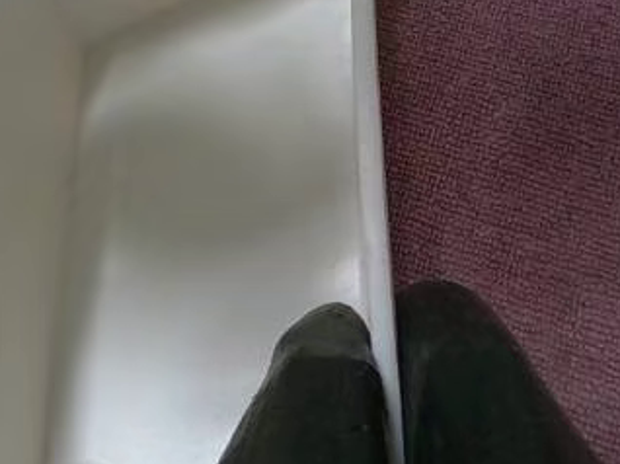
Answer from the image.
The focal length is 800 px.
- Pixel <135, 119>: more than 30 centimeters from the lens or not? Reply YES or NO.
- NO
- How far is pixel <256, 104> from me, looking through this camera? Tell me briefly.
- It's 17.3 centimeters away.
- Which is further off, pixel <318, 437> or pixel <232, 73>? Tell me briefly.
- Pixel <232, 73> is more distant.
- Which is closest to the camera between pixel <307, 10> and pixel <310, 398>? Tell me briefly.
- Pixel <310, 398> sits closer.
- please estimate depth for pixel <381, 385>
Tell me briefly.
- Maybe 7.3 centimeters.
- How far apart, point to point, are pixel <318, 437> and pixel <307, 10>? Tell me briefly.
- Straight line: 13.2 centimeters.
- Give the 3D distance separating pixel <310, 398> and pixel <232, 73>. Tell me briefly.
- It's about 12.0 centimeters.
